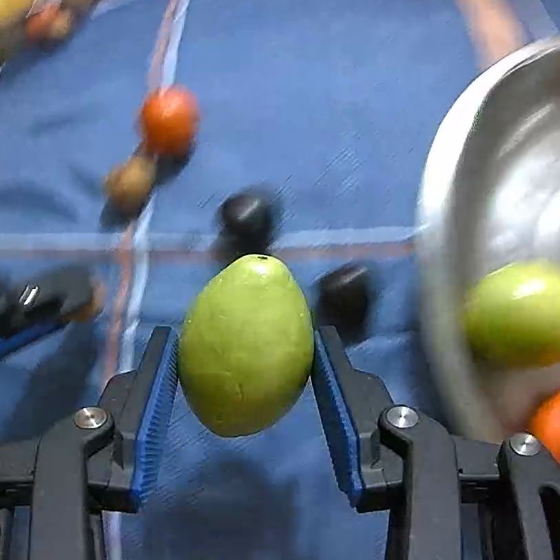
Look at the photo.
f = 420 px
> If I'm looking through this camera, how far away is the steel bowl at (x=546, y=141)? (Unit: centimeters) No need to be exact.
Somewhere near 17 cm.
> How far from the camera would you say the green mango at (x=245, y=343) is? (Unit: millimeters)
It's about 107 mm away.
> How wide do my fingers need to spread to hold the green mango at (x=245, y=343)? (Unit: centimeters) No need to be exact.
4 cm
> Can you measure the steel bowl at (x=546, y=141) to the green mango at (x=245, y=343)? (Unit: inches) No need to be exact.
Just about 7 in.
